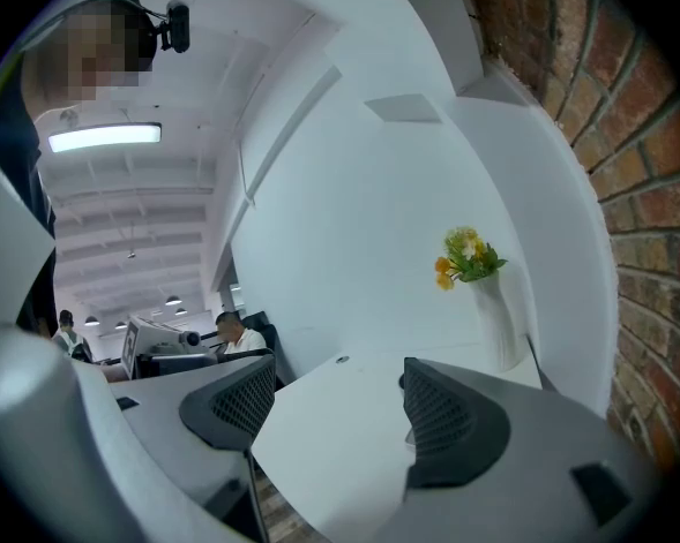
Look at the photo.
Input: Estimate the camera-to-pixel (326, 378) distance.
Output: 636 mm.
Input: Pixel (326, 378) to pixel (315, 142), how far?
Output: 1123 mm.
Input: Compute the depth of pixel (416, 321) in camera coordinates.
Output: 595 mm.
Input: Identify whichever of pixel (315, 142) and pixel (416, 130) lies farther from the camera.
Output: Pixel (315, 142).
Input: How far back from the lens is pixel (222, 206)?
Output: 2001 mm.
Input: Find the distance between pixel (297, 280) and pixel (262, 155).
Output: 975 mm.
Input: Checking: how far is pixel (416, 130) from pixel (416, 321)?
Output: 667 mm.
